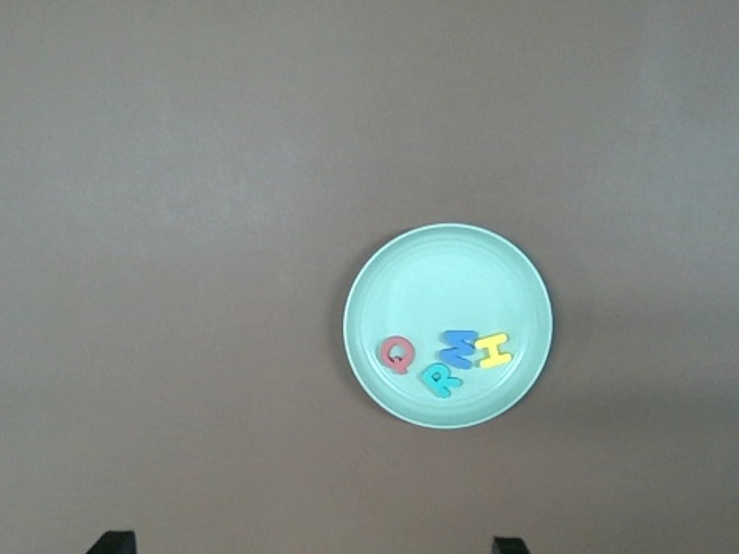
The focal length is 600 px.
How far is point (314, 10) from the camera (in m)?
0.56
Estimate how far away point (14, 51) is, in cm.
58.4
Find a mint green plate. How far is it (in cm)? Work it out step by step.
Location: (435, 280)
Endpoints: (343, 325), (551, 325)
Size in pixels = 551 - 343 = 208 px
Actual size ≈ 19.8 cm
Distance = focal length · actual size / size in pixels = 600 · 19.8 / 208 = 57.1 cm
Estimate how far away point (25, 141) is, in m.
0.60
